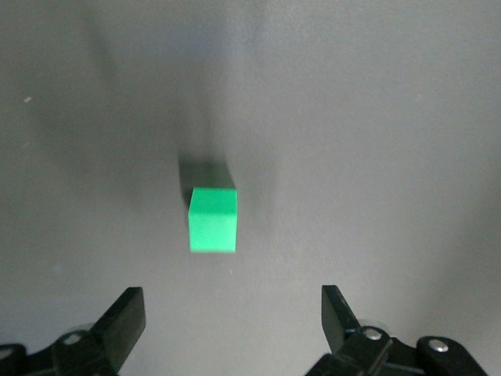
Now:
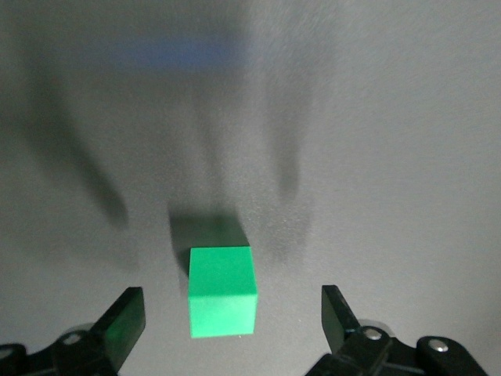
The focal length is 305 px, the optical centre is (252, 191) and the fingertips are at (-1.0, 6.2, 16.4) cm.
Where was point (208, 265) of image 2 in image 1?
[205, 201]
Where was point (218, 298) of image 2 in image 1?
[210, 216]
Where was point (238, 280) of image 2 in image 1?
[225, 207]
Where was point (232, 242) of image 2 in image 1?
[223, 185]
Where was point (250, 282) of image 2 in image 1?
[233, 208]
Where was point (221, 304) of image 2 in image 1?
[212, 221]
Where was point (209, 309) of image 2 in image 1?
[203, 225]
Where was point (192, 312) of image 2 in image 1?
[191, 228]
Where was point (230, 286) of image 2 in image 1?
[219, 209]
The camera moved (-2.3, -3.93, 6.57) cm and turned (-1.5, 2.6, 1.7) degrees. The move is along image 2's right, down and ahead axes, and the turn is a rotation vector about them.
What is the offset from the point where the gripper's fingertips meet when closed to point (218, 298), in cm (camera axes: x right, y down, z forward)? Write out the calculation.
In image 1: (210, 216)
Lens distortion: small
Without the rotation = (210, 216) rotated by (1.5, -2.6, -1.7) degrees = (197, 210)
Shift in y = 210 - 298 = -88 px
Pixels from centre = 210 - 191 = 19 px
Depth = (focal length · move down - pixels from centre · move ahead) / shift = (305 · (-3.93) - 19 · 6.57) / (-88) = (-1198.65 - 124.83) / (-88) = -1323.48 / (-88) = 15.0 cm
Right of the camera = (x - centre x) · depth / focal length = (218 - 252) · 15.0 / 305 = -1.7 cm
Down from the camera = (y - centre y) · depth / focal length = (298 - 191) · 15.0 / 305 = 5.3 cm
From the fingertips = (right, down, depth) - fingertips = (-1.7, 5.3, 15.0) - (-1.0, 6.2, 16.4) = (-0.7, -0.9, -1.4) cm
Would closing now pinch that exact spot? maybe
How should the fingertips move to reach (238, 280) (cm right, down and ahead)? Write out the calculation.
In image 1: (225, 207)
Lens distortion: small
Without the rotation = (225, 207) rotated by (1.5, -2.6, -1.7) degrees = (211, 200)
Shift in y = 200 - 280 = -80 px
Pixels from centre = 200 - 191 = 9 px
Depth = (focal length · move down - pixels from centre · move ahead) / shift = (305 · (-3.93) - 9 · 6.57) / (-80) = (-1198.65 - 59.13) / (-80) = -1257.78 / (-80) = 15.7 cm
Right of the camera = (x - centre x) · depth / focal length = (238 - 252) · 15.7 / 305 = -0.7 cm
Down from the camera = (y - centre y) · depth / focal length = (280 - 191) · 15.7 / 305 = 4.6 cm
From the fingertips = (right, down, depth) - fingertips = (-0.7, 4.6, 15.7) - (-1.0, 6.2, 16.4) = (0.3, -1.6, -0.7) cm
Would closing now pinch that exact spot? maybe
